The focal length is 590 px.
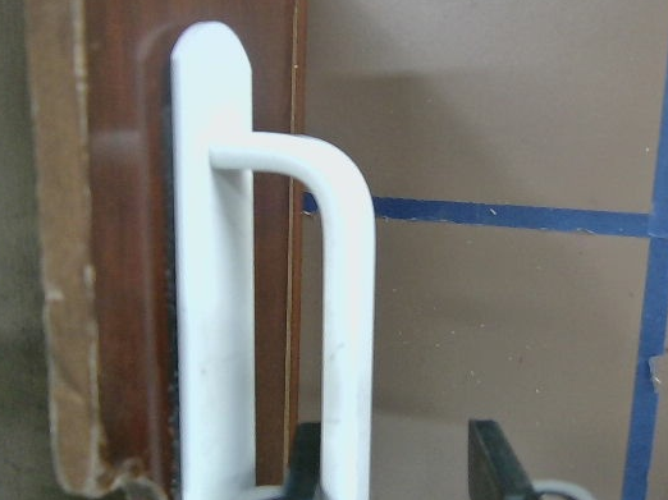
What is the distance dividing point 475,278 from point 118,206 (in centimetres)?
18.6

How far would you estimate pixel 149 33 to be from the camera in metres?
0.12

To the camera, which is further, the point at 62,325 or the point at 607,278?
the point at 607,278

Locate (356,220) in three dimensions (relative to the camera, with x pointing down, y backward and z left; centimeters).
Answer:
(-0.6, -12.3, -0.5)

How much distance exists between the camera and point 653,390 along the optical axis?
0.24 metres

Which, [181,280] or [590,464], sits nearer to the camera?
[181,280]

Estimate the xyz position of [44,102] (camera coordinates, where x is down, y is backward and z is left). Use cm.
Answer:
(-2.5, -10.2, 4.9)

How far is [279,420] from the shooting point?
0.21m

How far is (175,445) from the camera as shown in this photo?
0.440ft

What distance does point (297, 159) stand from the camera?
123 millimetres

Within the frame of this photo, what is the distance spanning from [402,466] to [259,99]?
202 mm

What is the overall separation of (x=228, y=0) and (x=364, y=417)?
0.10 meters

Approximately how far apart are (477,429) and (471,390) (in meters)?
0.12

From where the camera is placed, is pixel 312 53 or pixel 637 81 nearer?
pixel 637 81

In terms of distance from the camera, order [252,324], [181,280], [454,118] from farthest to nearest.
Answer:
[454,118], [252,324], [181,280]

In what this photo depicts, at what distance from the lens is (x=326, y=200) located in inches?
4.85

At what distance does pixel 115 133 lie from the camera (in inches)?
4.32

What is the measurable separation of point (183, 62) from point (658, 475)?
0.827 ft

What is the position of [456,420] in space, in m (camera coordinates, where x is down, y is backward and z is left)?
(0.080, -0.277, -0.057)

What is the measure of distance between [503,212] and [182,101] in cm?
17.0

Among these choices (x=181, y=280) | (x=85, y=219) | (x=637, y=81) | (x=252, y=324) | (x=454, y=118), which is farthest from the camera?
(x=454, y=118)

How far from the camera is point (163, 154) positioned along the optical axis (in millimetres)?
123

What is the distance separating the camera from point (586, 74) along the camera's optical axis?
0.775 feet
